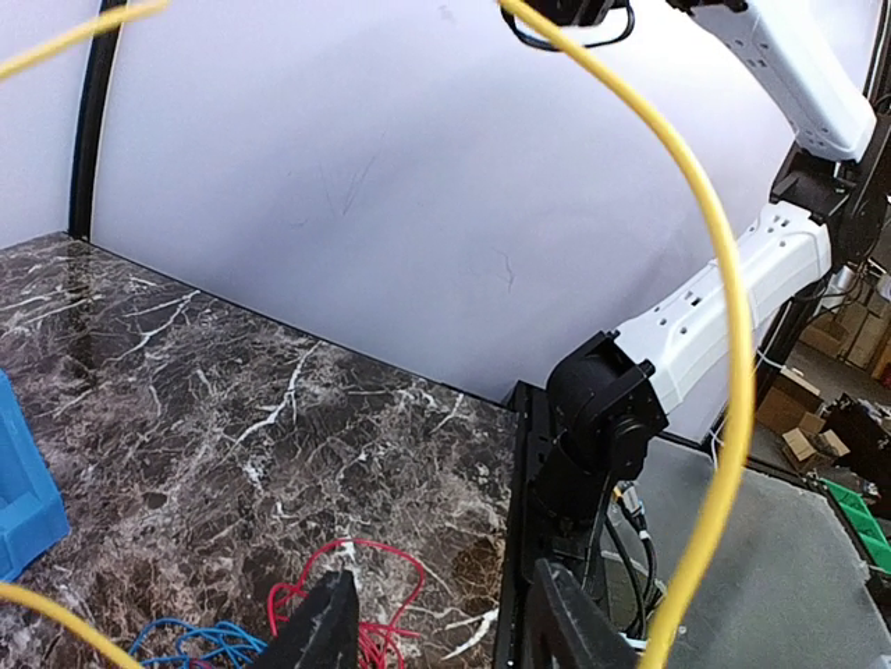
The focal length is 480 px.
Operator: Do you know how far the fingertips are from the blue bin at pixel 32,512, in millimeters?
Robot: 220
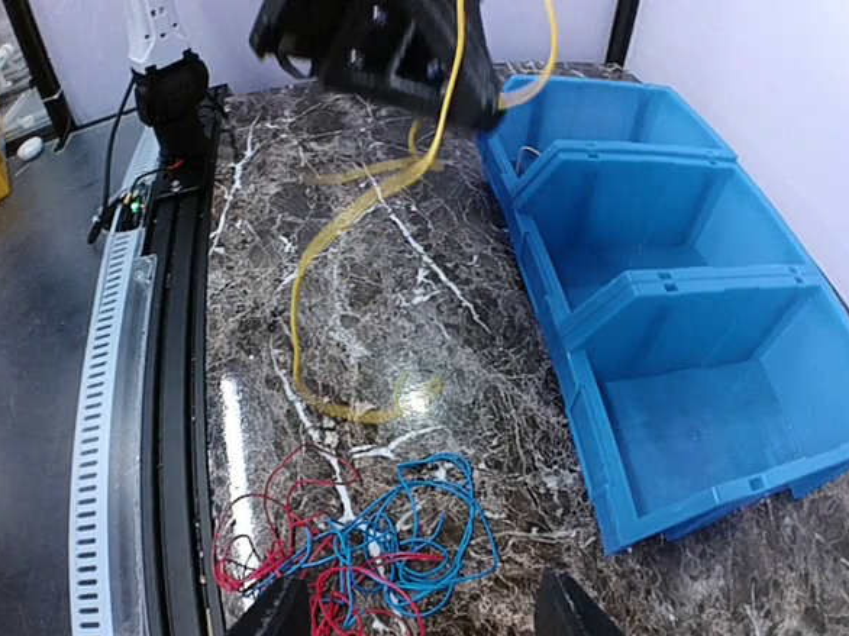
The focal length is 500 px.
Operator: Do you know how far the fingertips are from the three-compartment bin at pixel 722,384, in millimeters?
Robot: 396
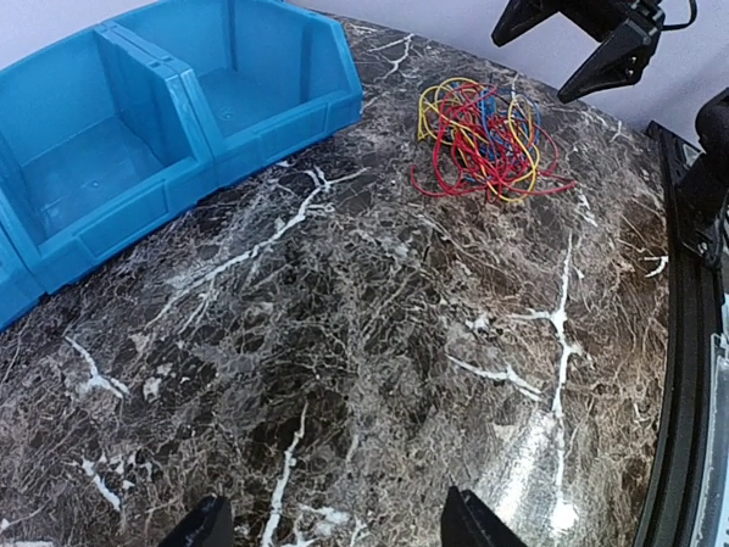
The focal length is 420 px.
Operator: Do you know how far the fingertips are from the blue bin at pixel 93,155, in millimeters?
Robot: 411
